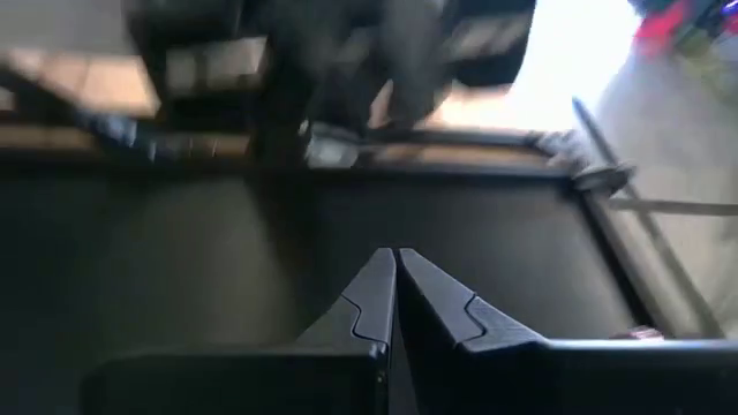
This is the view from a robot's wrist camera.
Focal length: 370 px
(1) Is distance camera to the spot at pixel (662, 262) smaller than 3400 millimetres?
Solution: yep
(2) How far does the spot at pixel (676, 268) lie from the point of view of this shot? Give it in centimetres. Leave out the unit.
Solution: 146.7
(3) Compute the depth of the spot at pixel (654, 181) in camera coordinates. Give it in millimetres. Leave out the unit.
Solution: 1761
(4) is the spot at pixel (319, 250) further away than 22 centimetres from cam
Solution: yep
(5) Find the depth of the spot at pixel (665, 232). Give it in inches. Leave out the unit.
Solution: 62.1
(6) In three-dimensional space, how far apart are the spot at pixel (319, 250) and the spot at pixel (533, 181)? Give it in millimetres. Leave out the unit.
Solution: 272
